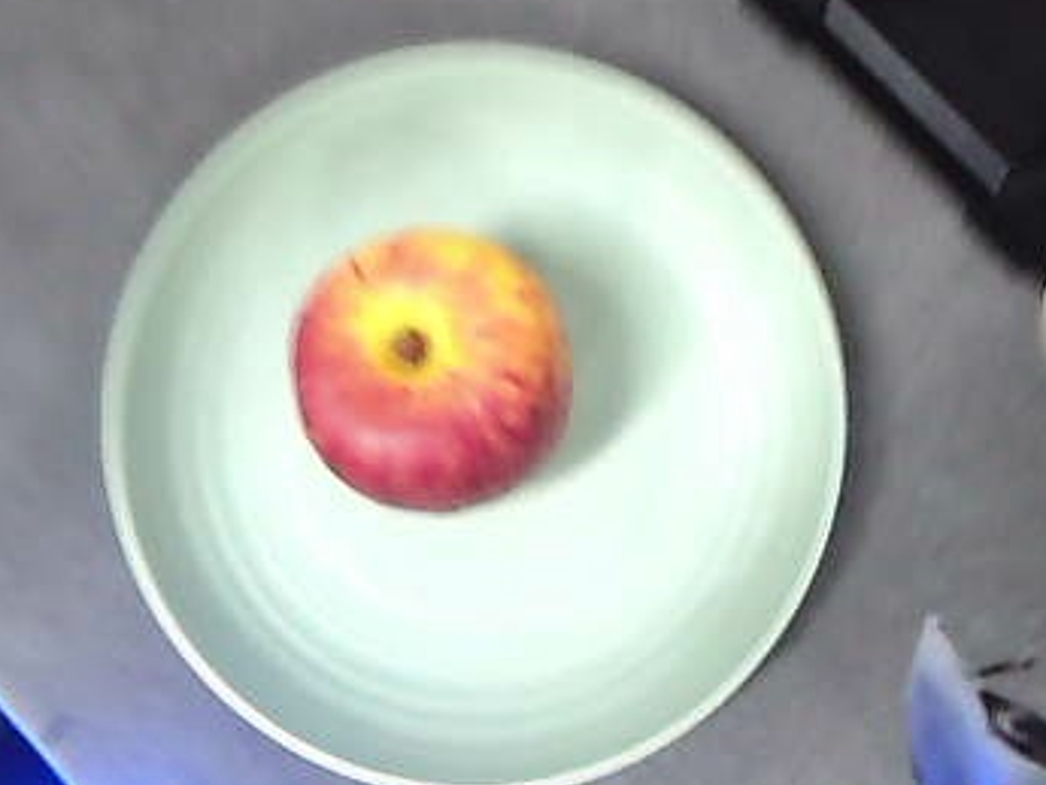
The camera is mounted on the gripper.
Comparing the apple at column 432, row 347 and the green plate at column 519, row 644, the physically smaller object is the apple.
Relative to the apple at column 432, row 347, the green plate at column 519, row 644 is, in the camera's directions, 2.3 cm to the right, 7.9 cm down and 5.5 cm forward.
